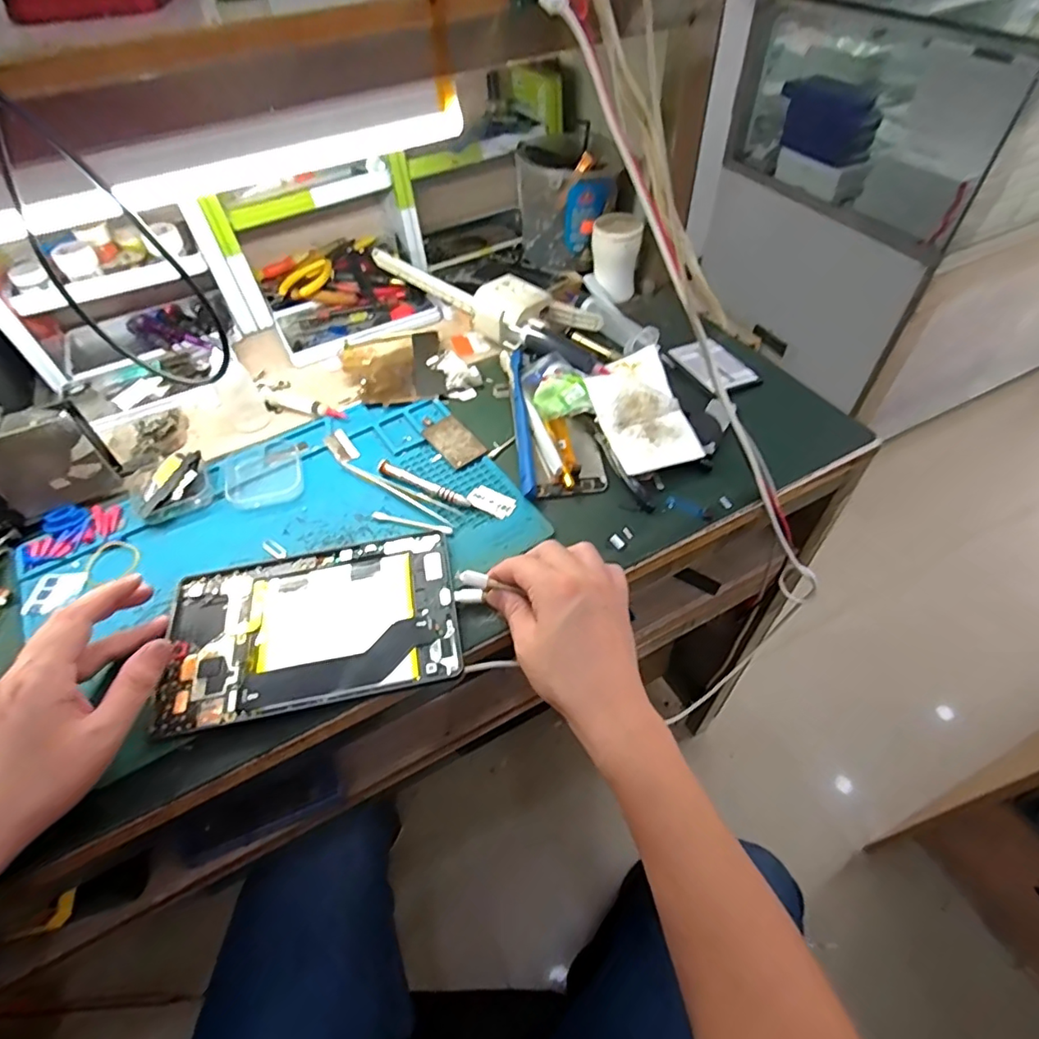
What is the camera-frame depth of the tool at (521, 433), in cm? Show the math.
Edges: (514, 350), (530, 500)
Physical size parallel to the image plane ≈ 14.3 cm
Size in pixels = √((530 − 514)² + (500 − 350)²) = 151 px
Focal length ≈ 570 px
Depth = focal length × physical size ÷ size in pixels = 570 × 14.3 ÷ 151 = 54.0 cm
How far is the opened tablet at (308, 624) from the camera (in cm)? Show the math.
Edges: (155, 693), (460, 636)
Physical size parallel to the image plane ≈ 22.4 cm
Size in pixels = √((460 − 155)² + (693 − 636)²) = 310 px
Depth = focal length × physical size ÷ size in pixels = 570 × 22.4 ÷ 310 = 41.2 cm
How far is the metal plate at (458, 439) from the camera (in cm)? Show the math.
Edges: (434, 423), (472, 462)
Physical size parallel to the image plane ≈ 5.2 cm
Size in pixels = √((472 − 434)² + (462 − 423)²) = 54 px
Depth = focal length × physical size ÷ size in pixels = 570 × 5.2 ÷ 54 = 54.9 cm
